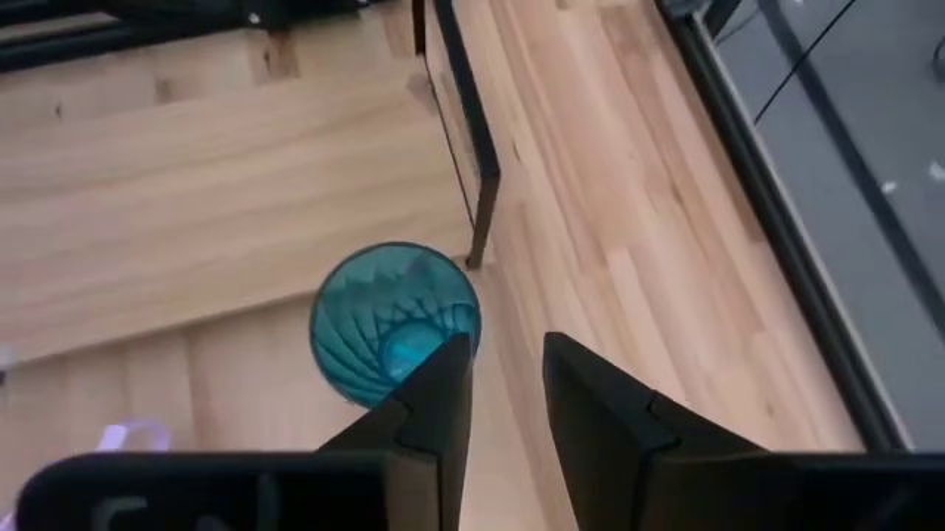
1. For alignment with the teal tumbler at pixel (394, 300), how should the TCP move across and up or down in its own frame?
5.2 centimetres left; 5.4 centimetres down
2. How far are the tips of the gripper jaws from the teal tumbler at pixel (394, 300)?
16.7 centimetres
